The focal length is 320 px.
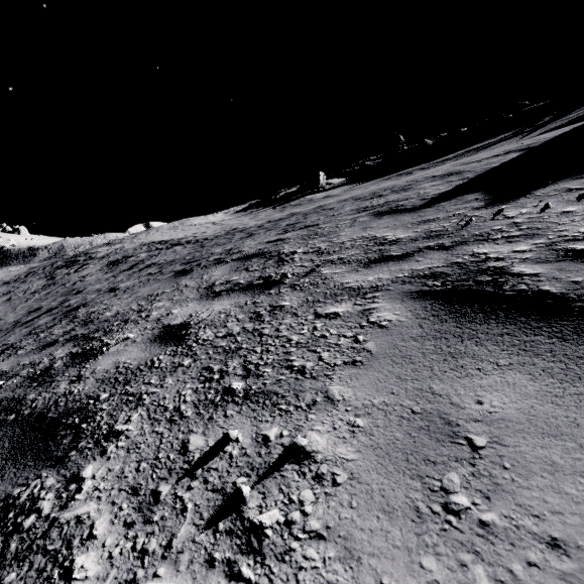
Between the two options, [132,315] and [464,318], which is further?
[132,315]

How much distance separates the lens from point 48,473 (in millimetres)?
1380

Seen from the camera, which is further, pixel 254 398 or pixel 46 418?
pixel 46 418

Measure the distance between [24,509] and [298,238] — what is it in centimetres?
515

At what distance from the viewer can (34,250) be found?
48241 mm

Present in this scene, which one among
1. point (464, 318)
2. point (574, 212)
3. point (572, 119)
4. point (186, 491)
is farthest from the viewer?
point (572, 119)

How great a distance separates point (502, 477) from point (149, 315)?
3617 millimetres

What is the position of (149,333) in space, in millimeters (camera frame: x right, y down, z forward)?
(-1321, 384, 2992)

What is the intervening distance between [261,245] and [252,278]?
2.78 m

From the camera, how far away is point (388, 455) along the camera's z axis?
0.96 meters

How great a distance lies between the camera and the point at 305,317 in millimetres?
2202

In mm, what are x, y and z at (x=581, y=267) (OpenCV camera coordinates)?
(1509, -127, 1690)

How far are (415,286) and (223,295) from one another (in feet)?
6.92

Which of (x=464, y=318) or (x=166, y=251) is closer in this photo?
(x=464, y=318)

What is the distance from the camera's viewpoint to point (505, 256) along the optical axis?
215 cm

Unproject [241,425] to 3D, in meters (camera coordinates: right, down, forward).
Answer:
(-0.20, 0.54, 1.30)

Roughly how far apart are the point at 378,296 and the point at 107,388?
186cm

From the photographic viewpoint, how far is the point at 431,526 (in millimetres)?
742

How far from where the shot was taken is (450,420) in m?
1.01

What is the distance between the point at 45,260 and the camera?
43613mm

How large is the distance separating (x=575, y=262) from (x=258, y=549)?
2.05 metres

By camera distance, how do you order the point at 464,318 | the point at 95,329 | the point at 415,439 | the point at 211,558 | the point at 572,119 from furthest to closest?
the point at 572,119
the point at 95,329
the point at 464,318
the point at 415,439
the point at 211,558

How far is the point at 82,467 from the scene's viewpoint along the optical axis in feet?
4.43
